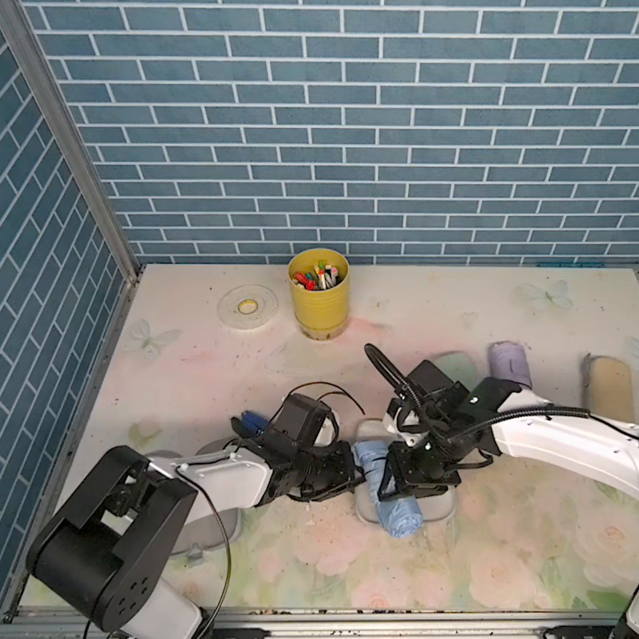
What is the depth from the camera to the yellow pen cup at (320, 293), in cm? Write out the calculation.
Edge pixels: (291, 293), (350, 293)
True size ≈ 10.6 cm
Size in the image = 350 - 291 = 59 px
Focal length ≈ 550 px
Depth = focal length · true size / size in the image = 550 · 10.6 / 59 = 98.8 cm
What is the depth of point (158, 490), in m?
0.477
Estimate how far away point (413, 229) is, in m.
1.193
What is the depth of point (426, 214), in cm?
115.8
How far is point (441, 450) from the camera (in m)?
0.718
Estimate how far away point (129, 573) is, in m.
0.441
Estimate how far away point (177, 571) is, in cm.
82.9
